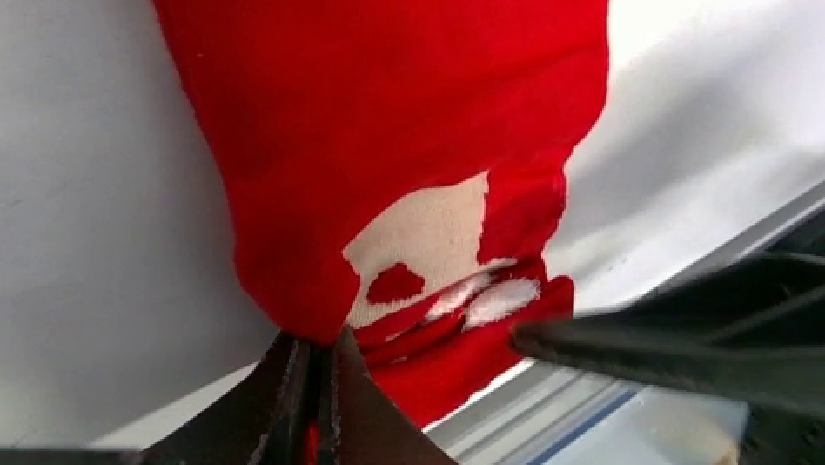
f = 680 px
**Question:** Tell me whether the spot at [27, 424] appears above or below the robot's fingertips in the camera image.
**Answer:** Below

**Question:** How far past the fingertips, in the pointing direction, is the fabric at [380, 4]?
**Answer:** About 1.8 centimeters

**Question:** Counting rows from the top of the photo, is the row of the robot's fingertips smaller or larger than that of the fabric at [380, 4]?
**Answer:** Larger

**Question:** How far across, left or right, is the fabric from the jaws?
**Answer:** Right: 1.1 centimeters

